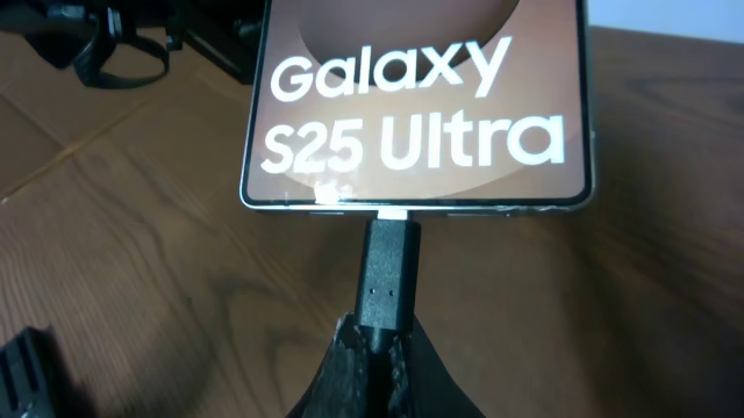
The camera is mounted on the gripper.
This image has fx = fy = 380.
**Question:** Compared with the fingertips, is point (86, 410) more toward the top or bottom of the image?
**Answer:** Point (86, 410) is closer to the bottom edge than the fingertips.

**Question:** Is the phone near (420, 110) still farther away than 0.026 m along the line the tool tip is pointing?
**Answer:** nope

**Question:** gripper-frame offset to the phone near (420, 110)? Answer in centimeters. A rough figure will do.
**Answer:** The hand-frame displacement from the fingertips to the phone near (420, 110) is 1 cm to the right, 6 cm up and 1 cm forward.

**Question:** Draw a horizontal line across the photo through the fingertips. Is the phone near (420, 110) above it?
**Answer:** Yep.

